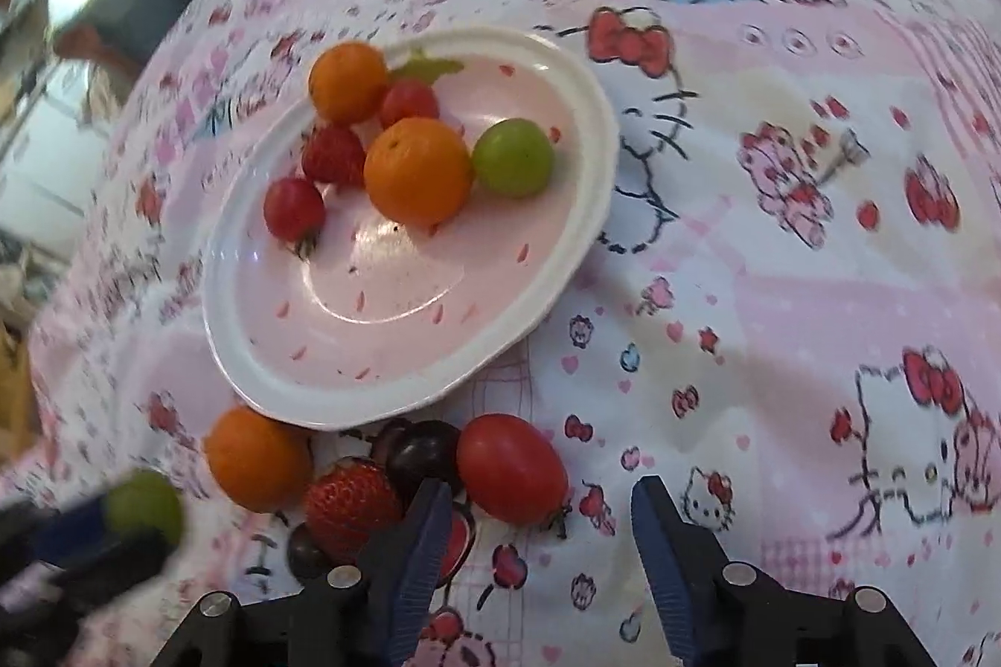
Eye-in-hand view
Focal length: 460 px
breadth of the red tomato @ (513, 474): 1.1 inches
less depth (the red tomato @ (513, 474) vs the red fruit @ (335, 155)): The red tomato
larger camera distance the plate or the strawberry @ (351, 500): The plate
